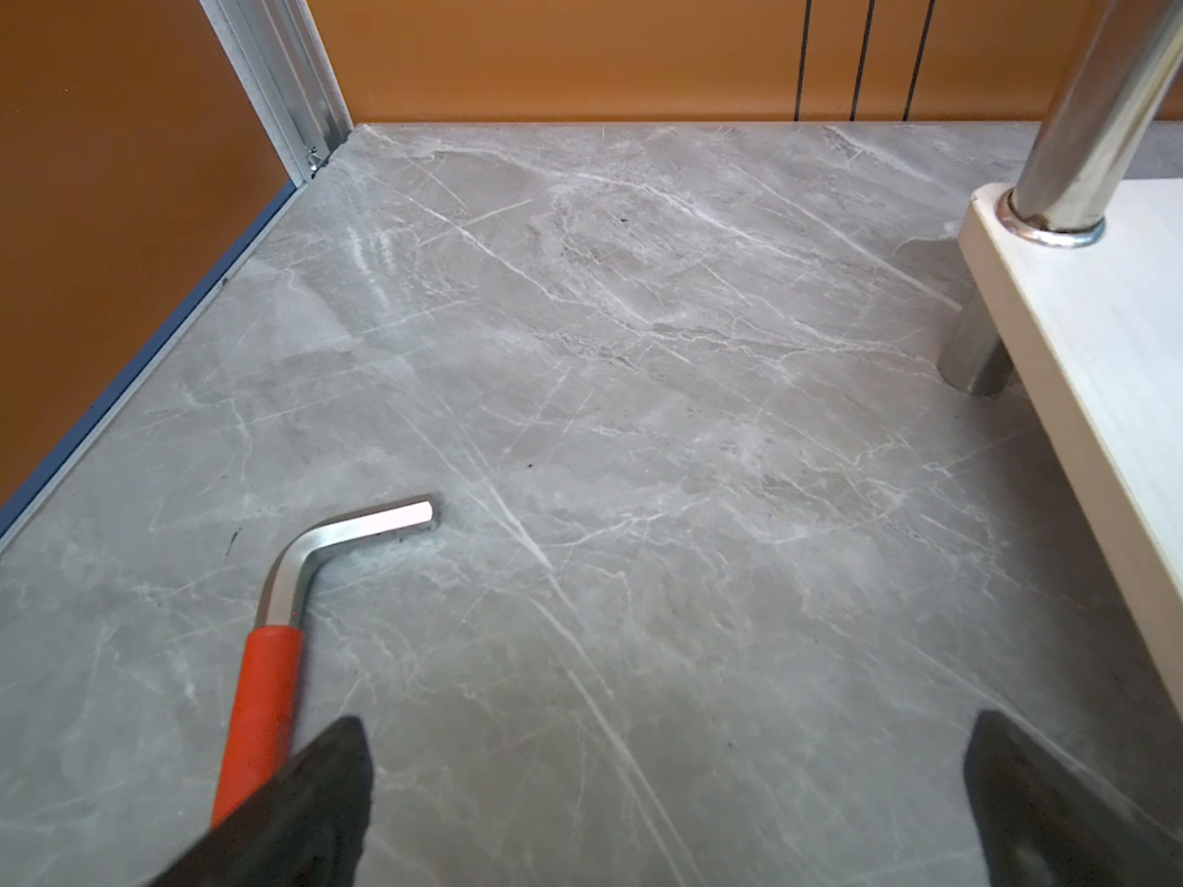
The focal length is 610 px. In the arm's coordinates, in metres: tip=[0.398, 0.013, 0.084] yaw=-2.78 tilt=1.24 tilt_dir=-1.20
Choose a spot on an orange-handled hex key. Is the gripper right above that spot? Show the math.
Orange-handled hex key: at (261, 693)
Where the gripper would land: (678, 846)
Error right in the picture ≈ -0.109 m
Error up in the picture ≈ 0.029 m
Picture right, in the arm's axes = (cos(yaw), sin(yaw)) = (cos(-2.78), sin(-2.78)) = (-0.935, -0.354)
Picture up, in the arm's axes = (-sin(yaw), cos(yaw)) = (0.354, -0.935)
Move = error right · picture right + error up · picture up = -0.109 · (-0.935, -0.354) + 0.029 · (0.354, -0.935) = (0.112, 0.011) m
Target = tip + move = (0.398, 0.013) + (0.112, 0.011) = (0.510, 0.024) m
Length of the move = √(0.112² + 0.011²) = 0.113 m
Lined up (within 0.02 m)? 0.113 ≥ 0.02, so no
